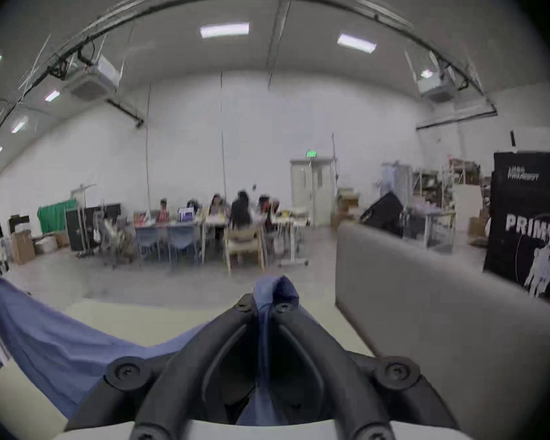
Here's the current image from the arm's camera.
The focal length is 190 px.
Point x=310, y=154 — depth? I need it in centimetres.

589 centimeters

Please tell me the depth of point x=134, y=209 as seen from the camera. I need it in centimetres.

506 centimeters

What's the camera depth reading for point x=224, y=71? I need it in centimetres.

496 centimeters

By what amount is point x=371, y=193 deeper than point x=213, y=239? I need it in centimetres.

229 centimeters

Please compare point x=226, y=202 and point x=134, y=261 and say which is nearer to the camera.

Point x=134, y=261

